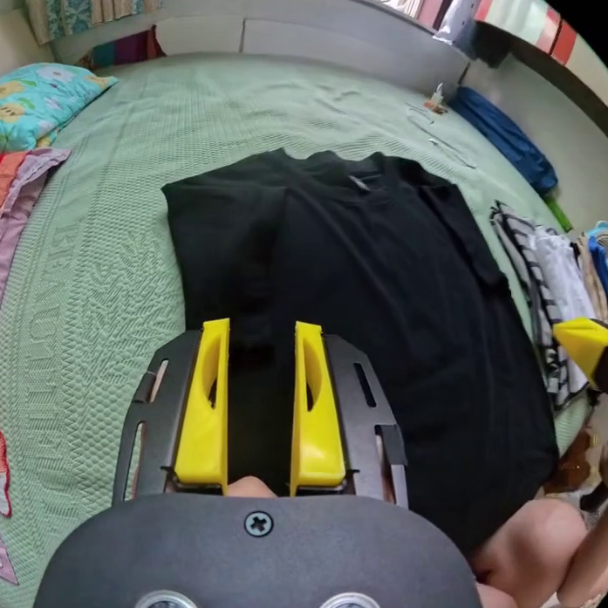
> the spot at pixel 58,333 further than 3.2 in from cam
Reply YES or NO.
YES
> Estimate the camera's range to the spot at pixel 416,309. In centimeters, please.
Estimated at 27.0 cm.
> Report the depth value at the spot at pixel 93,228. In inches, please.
Roughly 9.0 in from the viewpoint.
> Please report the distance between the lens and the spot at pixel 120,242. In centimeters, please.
It's roughly 23.0 cm from the lens.
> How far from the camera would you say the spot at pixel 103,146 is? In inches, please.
Looks like 12.2 in.
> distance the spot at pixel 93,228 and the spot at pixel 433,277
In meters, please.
Roughly 0.437 m.
